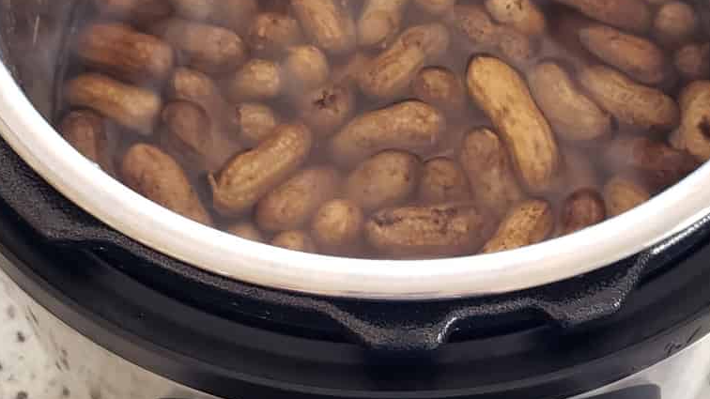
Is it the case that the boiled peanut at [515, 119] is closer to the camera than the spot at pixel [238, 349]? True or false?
false
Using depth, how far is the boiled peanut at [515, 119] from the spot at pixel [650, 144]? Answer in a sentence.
The segment joining the boiled peanut at [515, 119] and the spot at pixel [650, 144] has a length of 41 mm.
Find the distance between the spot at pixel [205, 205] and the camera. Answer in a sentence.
The spot at pixel [205, 205] lies at roughly 498 mm from the camera.
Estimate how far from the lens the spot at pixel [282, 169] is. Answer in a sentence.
In camera coordinates, the spot at pixel [282, 169] has a depth of 500 mm.
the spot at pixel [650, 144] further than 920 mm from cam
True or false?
false
